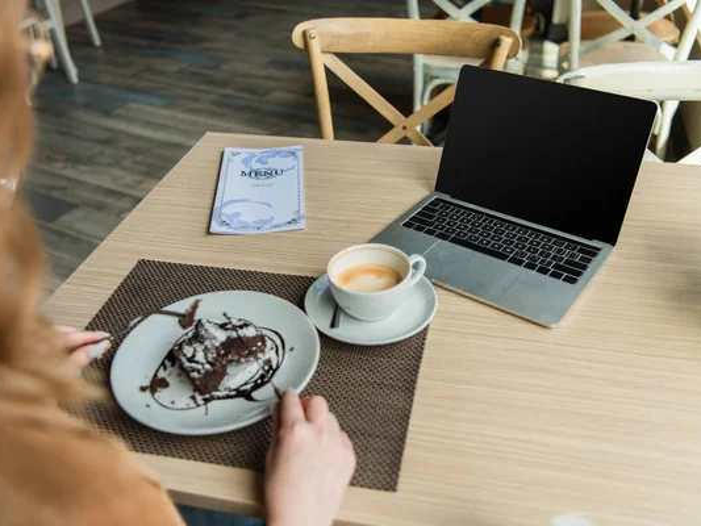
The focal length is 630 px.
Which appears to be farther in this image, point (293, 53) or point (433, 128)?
point (293, 53)

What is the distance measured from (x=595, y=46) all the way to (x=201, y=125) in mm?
1785

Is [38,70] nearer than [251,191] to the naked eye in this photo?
Yes

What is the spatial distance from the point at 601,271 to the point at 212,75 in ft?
10.5

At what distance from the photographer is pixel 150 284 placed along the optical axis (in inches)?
33.4

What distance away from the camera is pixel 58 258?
7.04 feet

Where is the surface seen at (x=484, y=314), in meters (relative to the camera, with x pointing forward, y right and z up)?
(0.77, 0.16, -0.06)

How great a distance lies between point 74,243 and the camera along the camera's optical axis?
2.22 metres

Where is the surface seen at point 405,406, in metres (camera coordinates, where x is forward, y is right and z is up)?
(0.65, 0.06, -0.15)

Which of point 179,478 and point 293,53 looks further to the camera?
point 293,53

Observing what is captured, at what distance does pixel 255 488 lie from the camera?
59cm

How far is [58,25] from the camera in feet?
11.2

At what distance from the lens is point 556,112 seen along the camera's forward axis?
34.4 inches

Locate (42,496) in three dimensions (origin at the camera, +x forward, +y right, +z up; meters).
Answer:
(0.35, -0.17, -0.13)

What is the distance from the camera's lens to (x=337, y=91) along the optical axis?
10.7 feet

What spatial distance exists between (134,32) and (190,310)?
4099mm

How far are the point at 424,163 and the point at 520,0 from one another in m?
1.38

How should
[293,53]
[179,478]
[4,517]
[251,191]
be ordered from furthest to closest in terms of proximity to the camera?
[293,53] > [251,191] > [179,478] > [4,517]

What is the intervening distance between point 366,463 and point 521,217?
1.55 ft

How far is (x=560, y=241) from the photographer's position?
0.88 metres

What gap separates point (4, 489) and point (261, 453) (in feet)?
0.99

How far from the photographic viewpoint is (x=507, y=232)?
2.95ft

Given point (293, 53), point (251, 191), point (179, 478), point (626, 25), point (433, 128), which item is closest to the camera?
point (179, 478)
